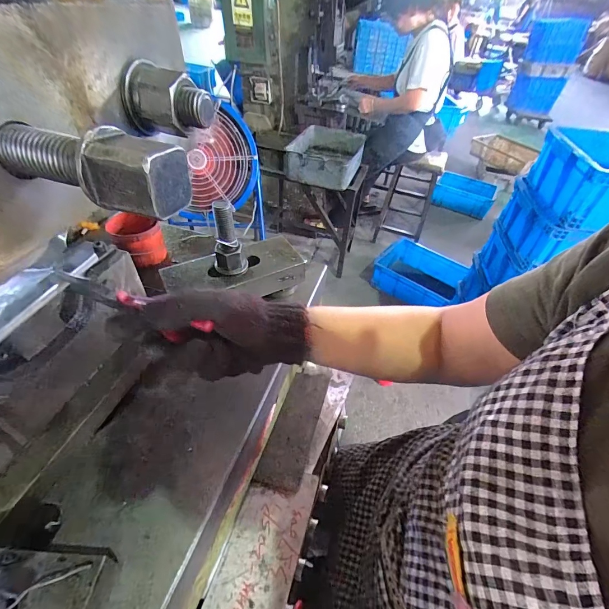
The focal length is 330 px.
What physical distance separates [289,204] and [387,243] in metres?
0.726

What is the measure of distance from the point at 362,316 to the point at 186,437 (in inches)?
9.69

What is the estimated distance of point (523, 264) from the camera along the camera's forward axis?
1063 millimetres

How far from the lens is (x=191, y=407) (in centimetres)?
40.3

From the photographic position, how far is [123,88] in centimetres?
21.9

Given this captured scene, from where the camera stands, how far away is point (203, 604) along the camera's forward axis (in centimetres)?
38.9

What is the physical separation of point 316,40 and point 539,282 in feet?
7.201

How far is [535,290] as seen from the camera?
251 mm

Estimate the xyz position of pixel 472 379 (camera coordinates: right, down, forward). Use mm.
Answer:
(182, 81, 345)

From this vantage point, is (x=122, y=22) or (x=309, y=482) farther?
(x=309, y=482)

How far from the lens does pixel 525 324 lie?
249mm

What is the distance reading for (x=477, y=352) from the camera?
0.333 metres

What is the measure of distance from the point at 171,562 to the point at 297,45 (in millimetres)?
2132

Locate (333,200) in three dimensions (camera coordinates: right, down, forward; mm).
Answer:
(181, -631, 1976)

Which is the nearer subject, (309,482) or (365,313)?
(365,313)

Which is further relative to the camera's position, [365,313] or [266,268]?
[266,268]

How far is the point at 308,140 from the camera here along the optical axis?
1.725 metres

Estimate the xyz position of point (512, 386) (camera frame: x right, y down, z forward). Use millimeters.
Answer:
(139, 54, 212)

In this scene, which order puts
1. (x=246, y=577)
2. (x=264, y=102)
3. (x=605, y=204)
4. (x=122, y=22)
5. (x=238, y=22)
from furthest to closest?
(x=264, y=102) → (x=238, y=22) → (x=605, y=204) → (x=246, y=577) → (x=122, y=22)

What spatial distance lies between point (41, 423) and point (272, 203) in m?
2.047

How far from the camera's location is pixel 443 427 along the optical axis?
514 mm

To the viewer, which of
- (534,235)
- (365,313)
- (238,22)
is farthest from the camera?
(238,22)

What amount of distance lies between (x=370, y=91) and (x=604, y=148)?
59.19 inches
